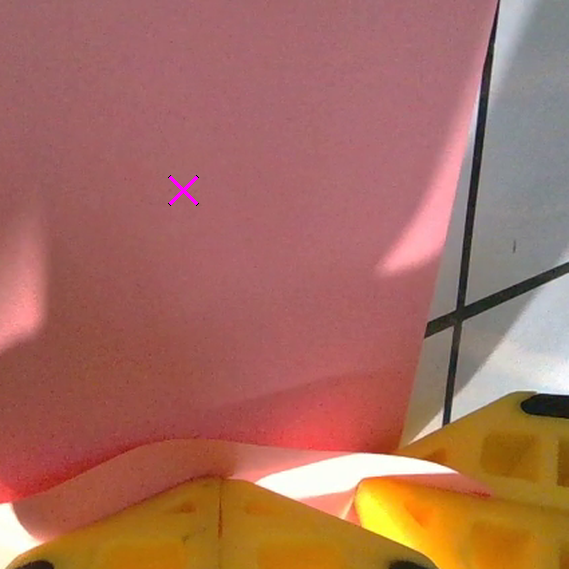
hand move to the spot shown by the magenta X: 0.5 cm to the left / 5.5 cm up / 0.6 cm forward
